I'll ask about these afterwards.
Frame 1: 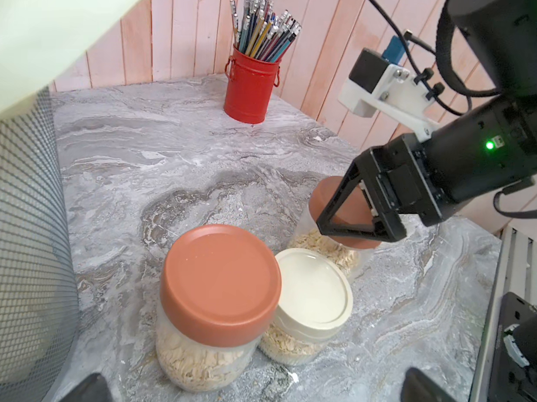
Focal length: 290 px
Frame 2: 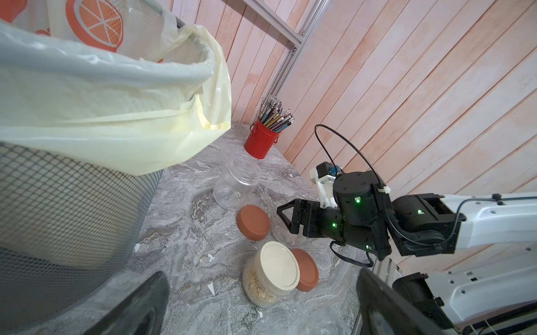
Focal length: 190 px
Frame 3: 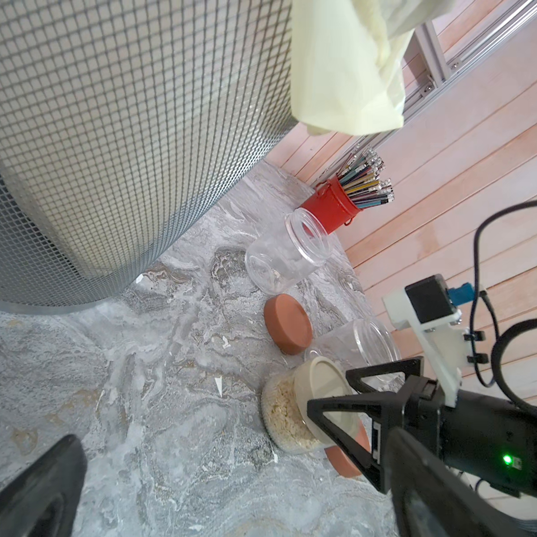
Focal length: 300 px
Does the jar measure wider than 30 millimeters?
yes

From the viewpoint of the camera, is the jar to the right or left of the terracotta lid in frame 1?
right

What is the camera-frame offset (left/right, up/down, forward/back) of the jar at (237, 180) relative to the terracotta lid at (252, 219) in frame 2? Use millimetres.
left 27 millimeters / up 85 millimeters / back 53 millimeters

